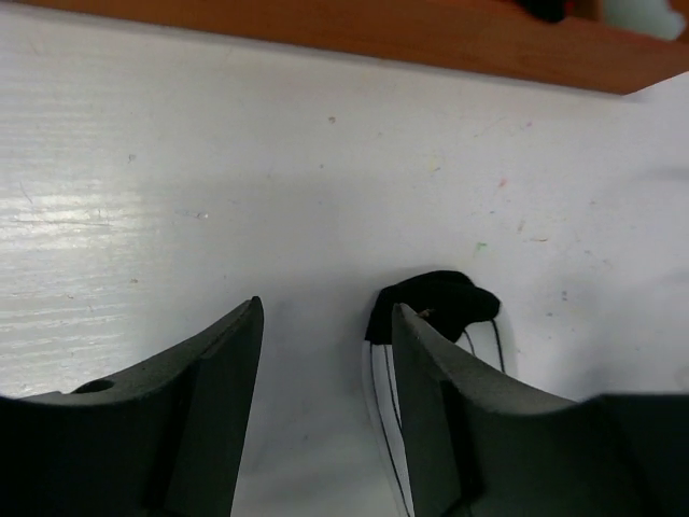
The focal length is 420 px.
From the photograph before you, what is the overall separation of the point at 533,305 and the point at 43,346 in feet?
0.77

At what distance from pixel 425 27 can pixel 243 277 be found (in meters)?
0.13

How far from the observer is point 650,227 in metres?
0.28

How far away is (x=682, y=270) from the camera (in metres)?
0.29

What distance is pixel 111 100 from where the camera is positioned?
0.16 meters

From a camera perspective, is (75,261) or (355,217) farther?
(355,217)

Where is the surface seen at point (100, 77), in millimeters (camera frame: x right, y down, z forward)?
(-93, -71, 161)

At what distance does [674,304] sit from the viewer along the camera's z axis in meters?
0.29

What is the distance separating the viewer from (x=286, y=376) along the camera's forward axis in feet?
0.61

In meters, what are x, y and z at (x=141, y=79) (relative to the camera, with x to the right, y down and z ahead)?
(-0.080, -0.073, 0.166)

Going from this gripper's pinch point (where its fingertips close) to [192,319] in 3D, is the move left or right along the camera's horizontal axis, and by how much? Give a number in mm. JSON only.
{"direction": "left", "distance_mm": 56}

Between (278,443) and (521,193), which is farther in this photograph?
(521,193)

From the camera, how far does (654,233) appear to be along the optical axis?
0.28 metres

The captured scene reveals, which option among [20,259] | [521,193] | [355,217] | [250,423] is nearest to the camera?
[20,259]

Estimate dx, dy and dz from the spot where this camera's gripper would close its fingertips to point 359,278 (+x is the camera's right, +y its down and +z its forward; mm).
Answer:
(14, -10, 50)

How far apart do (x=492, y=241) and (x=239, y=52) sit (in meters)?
0.16

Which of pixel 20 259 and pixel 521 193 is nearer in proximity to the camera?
pixel 20 259

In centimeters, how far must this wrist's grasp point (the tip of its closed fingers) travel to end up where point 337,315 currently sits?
4.7

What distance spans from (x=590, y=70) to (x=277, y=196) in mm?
191

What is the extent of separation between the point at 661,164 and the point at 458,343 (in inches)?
8.16

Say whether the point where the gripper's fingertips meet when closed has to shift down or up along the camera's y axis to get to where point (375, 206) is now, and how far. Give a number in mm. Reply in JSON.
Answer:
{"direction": "up", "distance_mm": 44}

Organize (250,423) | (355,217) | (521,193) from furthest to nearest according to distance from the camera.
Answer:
(521,193) > (355,217) > (250,423)

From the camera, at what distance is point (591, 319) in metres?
0.26

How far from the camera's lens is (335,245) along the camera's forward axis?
196mm

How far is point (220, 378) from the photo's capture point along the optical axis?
0.10 meters

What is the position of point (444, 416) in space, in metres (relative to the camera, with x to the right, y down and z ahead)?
(0.018, 0.028, 0.075)

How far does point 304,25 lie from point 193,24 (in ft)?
0.15
